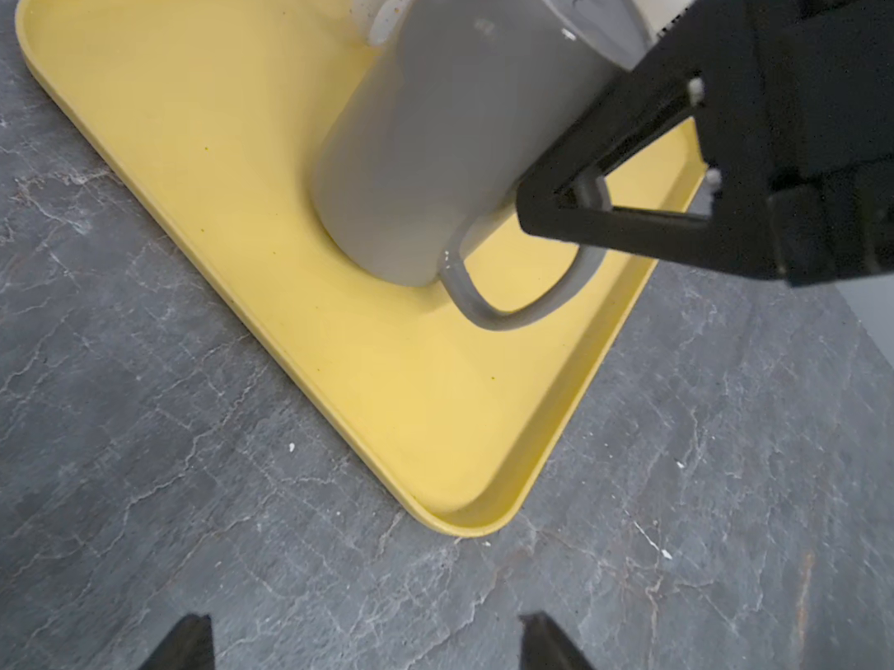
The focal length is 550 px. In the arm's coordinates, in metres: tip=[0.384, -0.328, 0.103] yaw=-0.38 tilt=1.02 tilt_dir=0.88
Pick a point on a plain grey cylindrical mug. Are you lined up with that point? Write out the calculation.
Plain grey cylindrical mug: at (524, 30)
Going straight down, the gripper lands at: (225, 639)
Gap right in the picture ≈ 0.038 m
Gap up in the picture ≈ 0.139 m
Picture right, in the arm's axes = (cos(yaw), sin(yaw)) = (cos(-0.38), sin(-0.38)) = (0.929, -0.371)
Picture up, in the arm's axes = (-sin(yaw), cos(yaw)) = (0.371, 0.929)
Move = gap right × picture right + gap up × picture up = 0.038 × (0.929, -0.371) + 0.139 × (0.371, 0.929) = (0.087, 0.115) m
New position = tip + move = (0.384, -0.328) + (0.087, 0.115) = (0.471, -0.213) m
Length of the move = √(0.087² + 0.115²) = 0.144 m
Lined up (within 0.02 m)? 0.144 ≥ 0.02, so no
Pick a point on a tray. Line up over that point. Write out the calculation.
Tray: at (194, 50)
Going straight down, the gripper lands at: (225, 639)
Gap right in the picture ≈ -0.040 m
Gap up in the picture ≈ 0.219 m
Picture right, in the arm's axes = (cos(yaw), sin(yaw)) = (cos(-0.38), sin(-0.38)) = (0.929, -0.371)
Picture up, in the arm's axes = (-sin(yaw), cos(yaw)) = (0.371, 0.929)
Move = gap right × picture right + gap up × picture up = -0.040 × (0.929, -0.371) + 0.219 × (0.371, 0.929) = (0.044, 0.218) m
New position = tip + move = (0.384, -0.328) + (0.044, 0.218) = (0.428, -0.110) m
Length of the move = √(0.044² + 0.218²) = 0.222 m
Lined up before the move (within 0.02 m)? 0.222 ≥ 0.02, so no
